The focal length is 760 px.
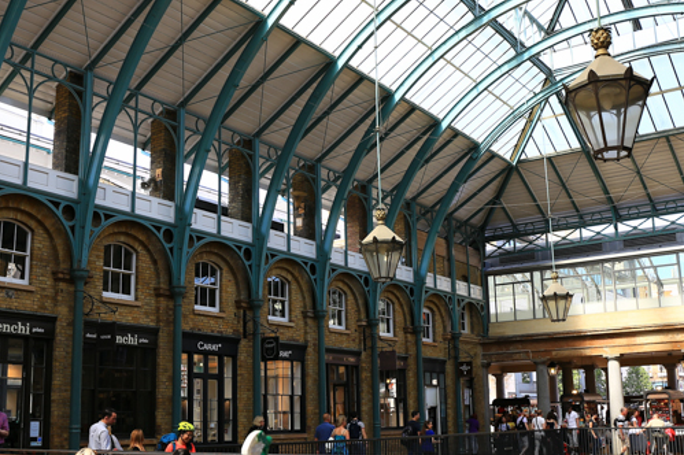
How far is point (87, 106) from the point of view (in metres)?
17.8

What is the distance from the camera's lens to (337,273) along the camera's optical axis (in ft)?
84.6

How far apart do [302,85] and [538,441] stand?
38.3 feet

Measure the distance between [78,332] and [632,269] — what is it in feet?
83.8

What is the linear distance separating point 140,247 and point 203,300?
2.59m

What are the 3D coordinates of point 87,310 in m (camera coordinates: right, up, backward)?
(-5.86, -1.90, -17.04)

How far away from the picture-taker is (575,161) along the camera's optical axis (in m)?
33.7

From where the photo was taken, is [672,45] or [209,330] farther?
[672,45]

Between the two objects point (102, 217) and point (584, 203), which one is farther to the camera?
point (584, 203)

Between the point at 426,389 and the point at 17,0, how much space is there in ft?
70.1

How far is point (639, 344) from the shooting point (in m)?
33.4

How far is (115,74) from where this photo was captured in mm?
18650

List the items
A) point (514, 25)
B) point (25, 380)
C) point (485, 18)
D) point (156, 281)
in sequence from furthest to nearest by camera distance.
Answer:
point (514, 25) > point (485, 18) > point (156, 281) > point (25, 380)

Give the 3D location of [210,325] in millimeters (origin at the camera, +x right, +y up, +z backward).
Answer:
(-3559, -2644, -20293)

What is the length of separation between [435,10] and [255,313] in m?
10.7

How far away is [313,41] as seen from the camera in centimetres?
2166

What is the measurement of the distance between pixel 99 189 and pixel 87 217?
1.02m

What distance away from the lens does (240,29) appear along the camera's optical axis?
19814 millimetres

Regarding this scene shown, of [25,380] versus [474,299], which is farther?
[474,299]

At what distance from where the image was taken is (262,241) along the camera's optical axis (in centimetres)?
2154

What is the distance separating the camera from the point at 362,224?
28.2 metres

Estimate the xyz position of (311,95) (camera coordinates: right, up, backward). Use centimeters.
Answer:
(-89, 374, -2180)

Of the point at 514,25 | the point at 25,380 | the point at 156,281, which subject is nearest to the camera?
the point at 25,380
